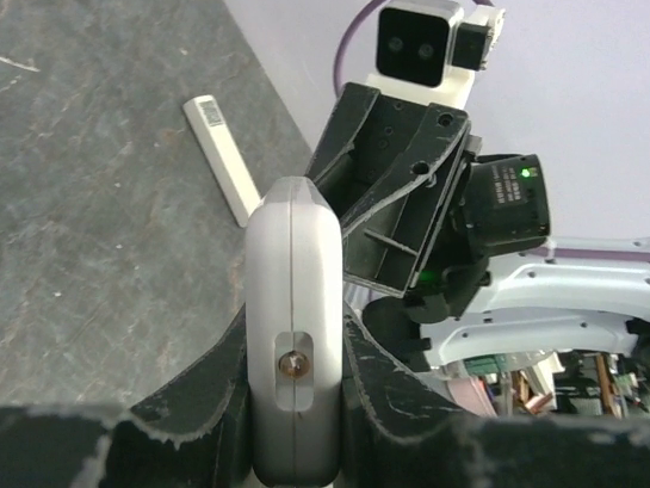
Q1. please estimate depth for pixel (84,121)
In millimeters, please. Leave out the unit.
A1. 435

Q2. Is the narrow white plastic strip at (222,168) more than 990 mm from where the picture was taken?
A2. no

Q3. Tell me if pixel (86,170) is nearer to the camera than 180 mm.
A3. no

Q4. What's the extra depth of pixel (215,100) beyond pixel (6,68) in millimeters? Leave out the unit.
A4. 182

Q5. Need the closer of pixel (508,227) and pixel (204,327) to the camera.
A5. pixel (508,227)

Q6. Not the pixel distance, the real one: how far is pixel (84,121) from the narrow white plastic strip at (222,168) in millimeters? Leave out the unit.
A6. 157

Q7. Estimate the true distance between pixel (134,198) and pixel (6,68). In millimeters, please. Leave out the unit.
A7. 141

Q8. What is the depth value of pixel (134,198) in millimeters? Leave out the unit.
A8. 459

